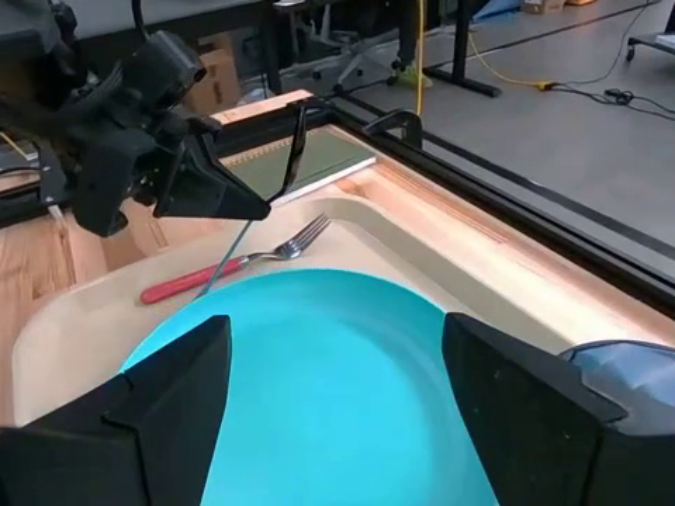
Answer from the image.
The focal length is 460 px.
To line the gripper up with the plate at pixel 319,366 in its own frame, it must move 14.6 centimeters down.
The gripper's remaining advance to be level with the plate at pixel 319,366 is 20.2 centimeters.
